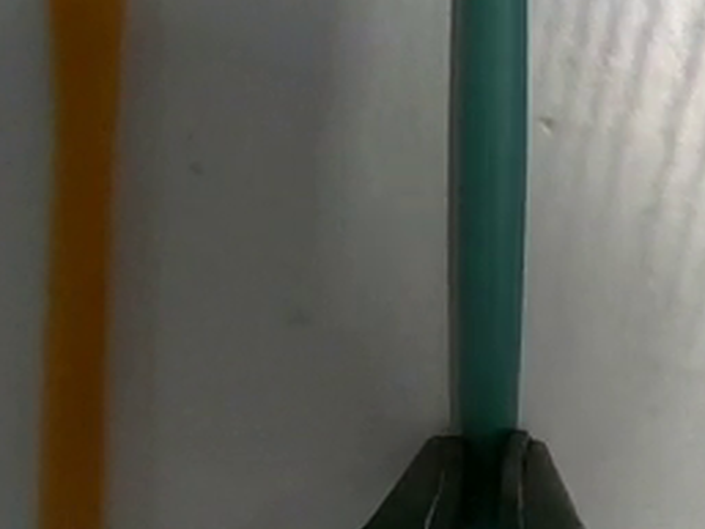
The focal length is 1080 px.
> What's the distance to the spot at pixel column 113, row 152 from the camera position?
14.1 centimetres.
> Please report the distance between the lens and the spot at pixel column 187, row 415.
14.9 centimetres.
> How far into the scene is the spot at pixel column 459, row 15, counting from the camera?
13.3 centimetres.
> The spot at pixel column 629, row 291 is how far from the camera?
14.1 centimetres.
